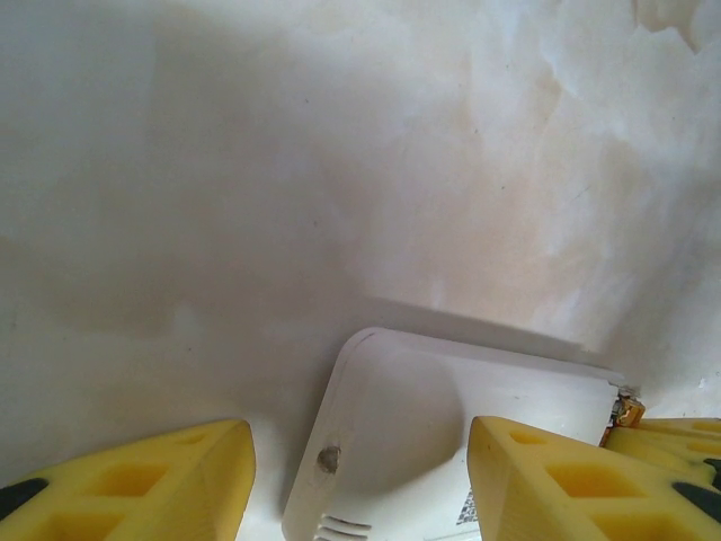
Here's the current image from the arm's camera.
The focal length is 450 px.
Could you tell me how far apart the spot at column 116, row 367 and the spot at column 552, row 294 really are?
Answer: about 11.5 cm
What depth does the camera see the spot at column 552, row 294 at?
Answer: about 13.1 cm
The spot at column 552, row 319 and the spot at column 116, row 367: which one is nearer to the camera?
Answer: the spot at column 116, row 367
Estimate depth: the spot at column 424, row 177.
Answer: about 9.7 cm
Depth-wise, how much farther is the spot at column 416, row 67 than the spot at column 156, row 496?
Answer: about 2.9 cm
